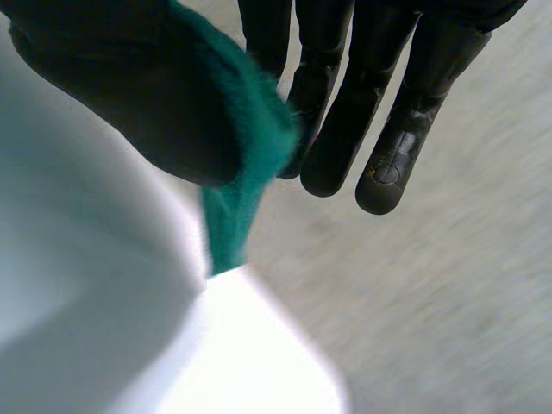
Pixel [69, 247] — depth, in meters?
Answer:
~0.376m
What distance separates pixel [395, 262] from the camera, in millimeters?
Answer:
~590mm
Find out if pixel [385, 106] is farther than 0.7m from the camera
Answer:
No
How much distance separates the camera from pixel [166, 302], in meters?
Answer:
~0.435m
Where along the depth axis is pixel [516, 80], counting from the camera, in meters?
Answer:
~0.526m
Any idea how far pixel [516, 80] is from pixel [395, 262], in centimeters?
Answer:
~34.5cm
